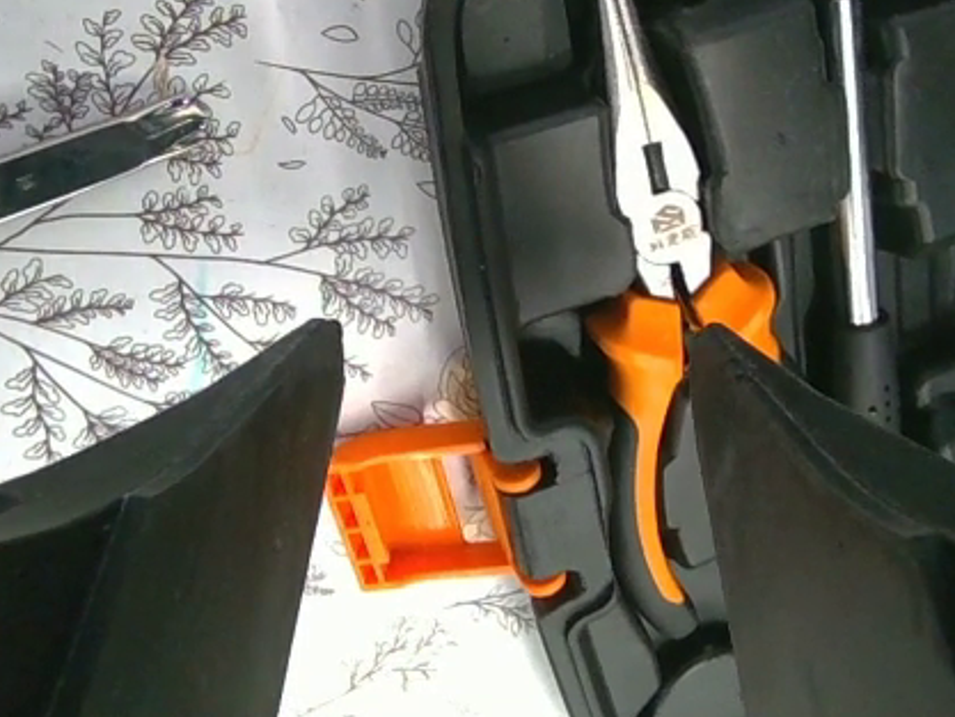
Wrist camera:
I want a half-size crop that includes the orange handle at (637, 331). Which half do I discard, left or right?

left

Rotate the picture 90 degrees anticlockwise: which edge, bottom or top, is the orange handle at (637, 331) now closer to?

top

